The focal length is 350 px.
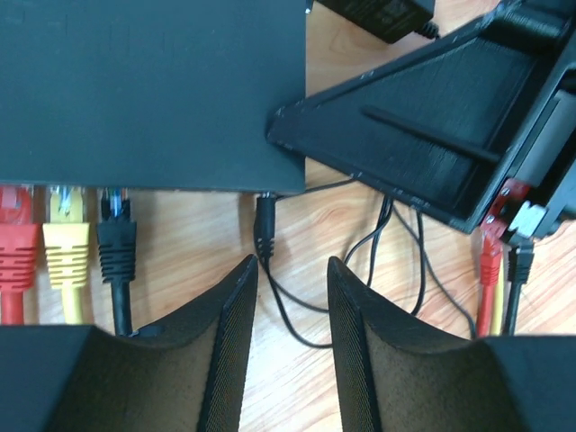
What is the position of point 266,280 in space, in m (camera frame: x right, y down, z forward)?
(-0.013, 0.029, 0.167)

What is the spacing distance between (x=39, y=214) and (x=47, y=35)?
0.193 feet

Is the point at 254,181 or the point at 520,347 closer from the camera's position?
the point at 520,347

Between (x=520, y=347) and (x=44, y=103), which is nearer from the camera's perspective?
(x=520, y=347)

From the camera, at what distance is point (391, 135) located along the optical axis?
4.82 inches

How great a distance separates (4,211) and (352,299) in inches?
4.34

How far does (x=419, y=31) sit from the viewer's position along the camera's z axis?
7.31 inches

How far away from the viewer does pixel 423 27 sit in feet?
0.605

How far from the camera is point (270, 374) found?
0.168 metres

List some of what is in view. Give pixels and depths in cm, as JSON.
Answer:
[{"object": "red plug", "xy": [16, 247], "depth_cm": 11.1}, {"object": "thin black power plug", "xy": [264, 226], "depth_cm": 15.1}, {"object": "switch", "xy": [144, 90], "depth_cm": 11.8}, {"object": "small black power adapter", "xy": [382, 13], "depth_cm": 17.4}, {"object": "yellow plug", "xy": [66, 247], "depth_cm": 11.7}]

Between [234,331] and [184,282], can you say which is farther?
[184,282]

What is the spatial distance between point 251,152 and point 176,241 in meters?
0.050

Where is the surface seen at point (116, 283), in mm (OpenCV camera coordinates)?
(-64, 24, 127)

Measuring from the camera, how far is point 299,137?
132mm

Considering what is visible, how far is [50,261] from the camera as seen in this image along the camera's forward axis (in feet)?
0.379

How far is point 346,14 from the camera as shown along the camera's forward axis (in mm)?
180

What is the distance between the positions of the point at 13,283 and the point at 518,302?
29.5 centimetres

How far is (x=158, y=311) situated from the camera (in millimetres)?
146
